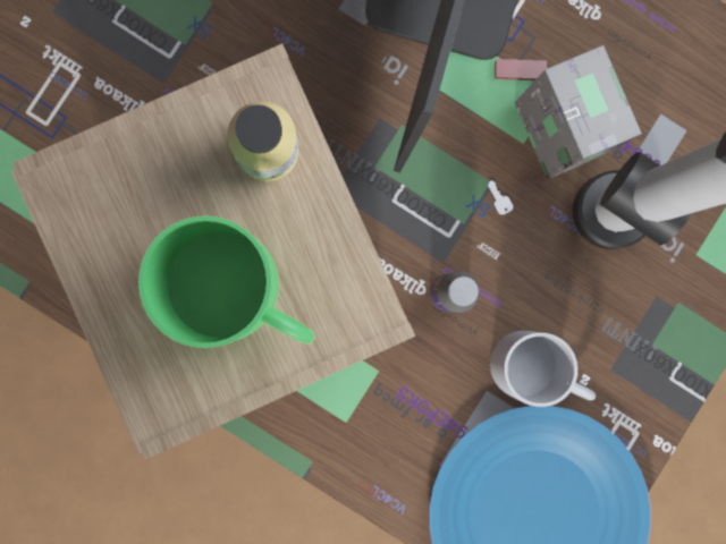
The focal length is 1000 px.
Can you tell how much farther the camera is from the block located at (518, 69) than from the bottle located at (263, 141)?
52.3 cm

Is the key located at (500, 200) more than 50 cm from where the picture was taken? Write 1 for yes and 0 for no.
1

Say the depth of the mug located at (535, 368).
116.1 cm

